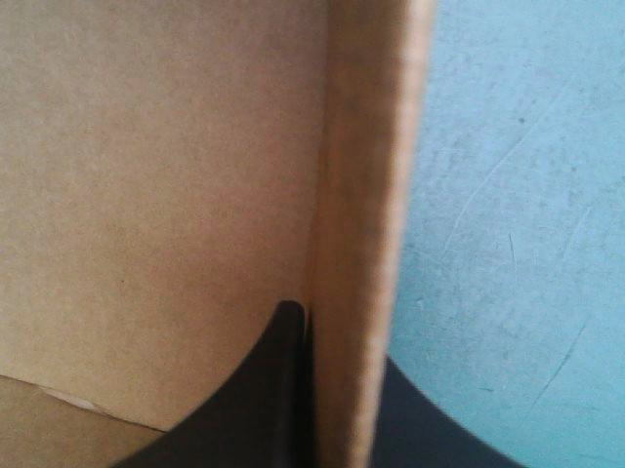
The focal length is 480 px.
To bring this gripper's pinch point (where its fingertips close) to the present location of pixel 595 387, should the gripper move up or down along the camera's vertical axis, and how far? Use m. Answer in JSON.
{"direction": "down", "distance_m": 0.045}

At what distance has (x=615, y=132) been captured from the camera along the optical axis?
8.23 inches

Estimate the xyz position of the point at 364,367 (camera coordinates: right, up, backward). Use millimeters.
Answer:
(10, -28, -88)

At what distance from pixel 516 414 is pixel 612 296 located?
0.067 meters

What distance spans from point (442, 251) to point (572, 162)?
0.067 m

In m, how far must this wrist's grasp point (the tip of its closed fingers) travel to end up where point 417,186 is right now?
0.111

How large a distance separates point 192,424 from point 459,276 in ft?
0.545

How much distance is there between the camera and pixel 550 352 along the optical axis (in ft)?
0.701

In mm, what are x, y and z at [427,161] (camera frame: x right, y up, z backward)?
(51, 22, -214)

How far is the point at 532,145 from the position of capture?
0.694 feet

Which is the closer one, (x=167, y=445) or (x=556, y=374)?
(x=167, y=445)

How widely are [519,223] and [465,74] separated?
7.0 cm

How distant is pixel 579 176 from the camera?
21.1cm

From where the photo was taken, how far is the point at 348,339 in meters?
0.098

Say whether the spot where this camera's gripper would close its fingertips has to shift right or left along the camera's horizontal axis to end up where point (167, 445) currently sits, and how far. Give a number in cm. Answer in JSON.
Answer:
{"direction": "left", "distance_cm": 2.0}

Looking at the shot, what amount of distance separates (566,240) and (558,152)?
1.51 inches

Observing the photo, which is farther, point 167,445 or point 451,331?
point 451,331

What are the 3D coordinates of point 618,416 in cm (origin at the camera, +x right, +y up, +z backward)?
(13.5, -9.0, -21.3)

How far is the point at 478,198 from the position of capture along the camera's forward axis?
21.3 cm

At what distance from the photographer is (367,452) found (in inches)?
2.53

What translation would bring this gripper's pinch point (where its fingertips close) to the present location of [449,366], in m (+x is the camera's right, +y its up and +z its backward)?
(0.060, -0.037, -0.093)

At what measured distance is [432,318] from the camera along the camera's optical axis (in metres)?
0.215

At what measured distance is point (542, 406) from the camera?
21.4 cm

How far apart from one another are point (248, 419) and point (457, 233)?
0.533 ft
